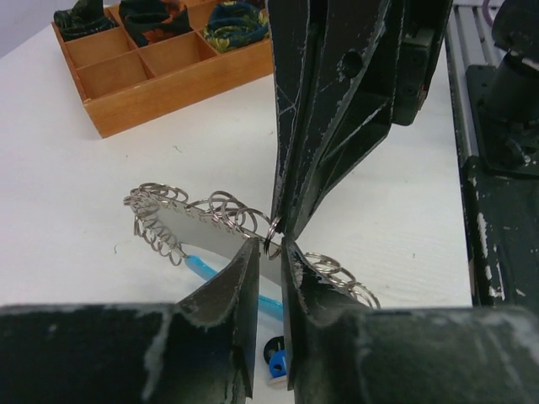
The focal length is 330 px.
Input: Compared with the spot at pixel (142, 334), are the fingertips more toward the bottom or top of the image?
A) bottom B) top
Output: B
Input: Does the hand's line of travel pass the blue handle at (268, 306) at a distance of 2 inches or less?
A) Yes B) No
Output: B
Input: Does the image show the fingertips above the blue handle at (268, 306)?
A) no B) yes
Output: B
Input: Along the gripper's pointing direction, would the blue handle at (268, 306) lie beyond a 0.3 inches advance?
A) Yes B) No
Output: A
